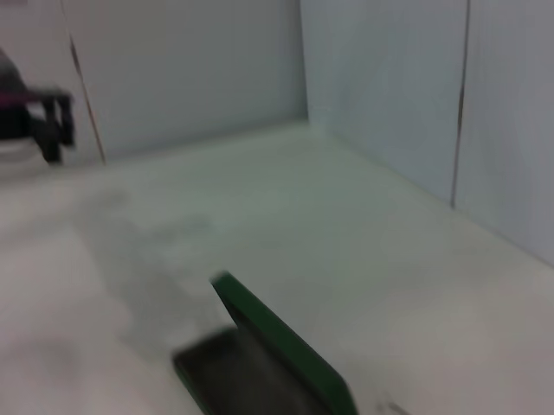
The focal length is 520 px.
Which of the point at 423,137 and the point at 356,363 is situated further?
the point at 423,137

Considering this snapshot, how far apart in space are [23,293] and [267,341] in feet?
1.002

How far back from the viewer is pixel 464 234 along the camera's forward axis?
63.3 cm

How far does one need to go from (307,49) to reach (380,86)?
0.213 meters

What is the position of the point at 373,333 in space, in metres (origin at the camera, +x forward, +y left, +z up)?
(0.494, -0.085, -0.117)

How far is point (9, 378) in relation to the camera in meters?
0.460

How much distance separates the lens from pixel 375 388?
43.9 centimetres

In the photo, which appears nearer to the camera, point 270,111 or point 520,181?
point 520,181

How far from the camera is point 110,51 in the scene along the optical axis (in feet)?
2.658

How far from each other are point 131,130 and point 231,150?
0.173 meters

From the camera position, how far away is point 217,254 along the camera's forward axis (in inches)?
24.14

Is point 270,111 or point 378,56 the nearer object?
point 378,56

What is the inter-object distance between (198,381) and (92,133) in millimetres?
546

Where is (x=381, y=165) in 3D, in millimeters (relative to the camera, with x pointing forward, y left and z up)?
(799, -150, 66)

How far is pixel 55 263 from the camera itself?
60.8 cm

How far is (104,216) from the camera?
69.9 centimetres

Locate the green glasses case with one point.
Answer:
[281, 341]

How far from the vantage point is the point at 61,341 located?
0.496 m
